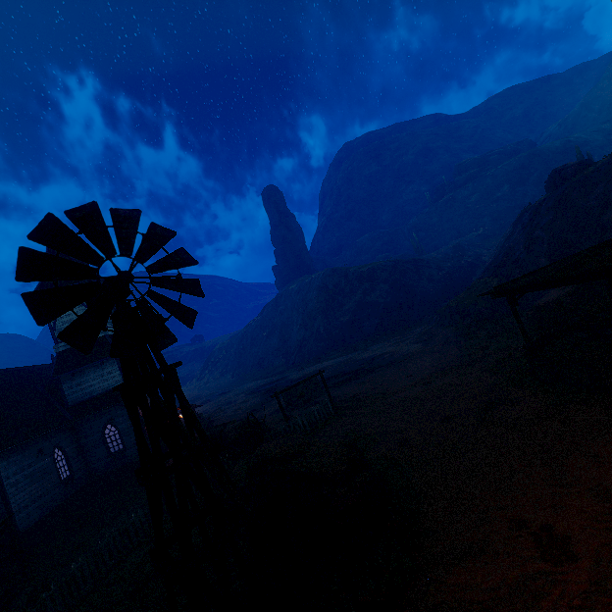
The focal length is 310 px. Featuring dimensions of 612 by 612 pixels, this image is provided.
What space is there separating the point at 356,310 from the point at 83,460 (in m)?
33.8

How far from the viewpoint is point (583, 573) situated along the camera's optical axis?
15.8ft

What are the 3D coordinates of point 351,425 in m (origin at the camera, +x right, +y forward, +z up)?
(2.14, 14.56, -5.56)

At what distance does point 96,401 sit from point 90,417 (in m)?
1.20

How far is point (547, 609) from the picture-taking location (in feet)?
14.8

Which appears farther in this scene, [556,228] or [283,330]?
[283,330]

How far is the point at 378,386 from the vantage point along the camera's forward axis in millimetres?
18940

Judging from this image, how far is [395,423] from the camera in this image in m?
12.8

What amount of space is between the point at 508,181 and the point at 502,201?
4266 millimetres

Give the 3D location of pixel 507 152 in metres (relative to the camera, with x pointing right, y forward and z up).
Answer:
(44.70, 69.76, 33.88)

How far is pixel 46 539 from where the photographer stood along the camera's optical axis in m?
15.1

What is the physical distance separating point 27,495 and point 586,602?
21.6m

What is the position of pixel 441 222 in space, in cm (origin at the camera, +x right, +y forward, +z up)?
(2959, 6831, 1813)

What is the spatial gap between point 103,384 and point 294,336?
34890 millimetres

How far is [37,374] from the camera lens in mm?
24616

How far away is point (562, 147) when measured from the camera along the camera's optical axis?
55.1 m

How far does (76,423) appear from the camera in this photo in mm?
20499

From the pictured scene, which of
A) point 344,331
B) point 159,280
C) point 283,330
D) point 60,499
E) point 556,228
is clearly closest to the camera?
point 159,280

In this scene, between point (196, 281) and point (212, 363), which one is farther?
point (212, 363)

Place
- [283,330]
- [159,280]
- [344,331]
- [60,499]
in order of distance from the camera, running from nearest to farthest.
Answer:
[159,280], [60,499], [344,331], [283,330]

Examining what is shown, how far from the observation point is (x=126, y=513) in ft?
48.2

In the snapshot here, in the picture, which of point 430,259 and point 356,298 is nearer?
point 356,298

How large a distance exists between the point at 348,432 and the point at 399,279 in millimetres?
34348
